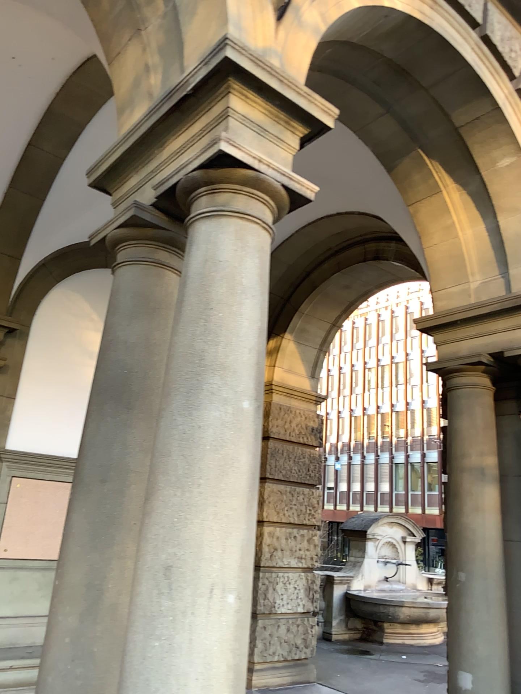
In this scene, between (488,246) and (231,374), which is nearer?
(231,374)

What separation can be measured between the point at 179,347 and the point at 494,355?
3052 millimetres

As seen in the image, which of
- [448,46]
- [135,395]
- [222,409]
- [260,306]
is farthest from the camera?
[448,46]

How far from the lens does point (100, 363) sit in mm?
2662

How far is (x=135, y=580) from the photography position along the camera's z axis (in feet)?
6.22

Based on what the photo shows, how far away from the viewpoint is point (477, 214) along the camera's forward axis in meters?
4.59

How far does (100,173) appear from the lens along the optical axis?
121 inches

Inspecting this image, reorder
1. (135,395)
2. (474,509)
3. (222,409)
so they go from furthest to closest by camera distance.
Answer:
(474,509)
(135,395)
(222,409)

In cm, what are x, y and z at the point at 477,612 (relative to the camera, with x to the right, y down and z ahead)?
(154, 193, 406)

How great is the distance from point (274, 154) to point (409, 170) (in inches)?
111

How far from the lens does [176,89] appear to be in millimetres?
2471

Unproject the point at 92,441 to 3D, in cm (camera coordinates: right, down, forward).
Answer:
(-73, 45, 251)

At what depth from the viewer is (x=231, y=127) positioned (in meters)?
2.32

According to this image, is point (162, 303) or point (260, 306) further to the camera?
point (162, 303)

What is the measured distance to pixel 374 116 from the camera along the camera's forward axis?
4391mm

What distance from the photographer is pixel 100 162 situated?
3080mm

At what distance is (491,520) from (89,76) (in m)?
4.57

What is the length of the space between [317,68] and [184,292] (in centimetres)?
262

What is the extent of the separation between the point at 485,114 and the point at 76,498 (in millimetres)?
3747

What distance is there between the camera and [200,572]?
184 cm

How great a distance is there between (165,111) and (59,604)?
2.18 metres

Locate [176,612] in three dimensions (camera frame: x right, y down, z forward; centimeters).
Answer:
(-26, 85, 180)

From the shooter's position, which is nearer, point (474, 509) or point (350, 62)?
point (350, 62)
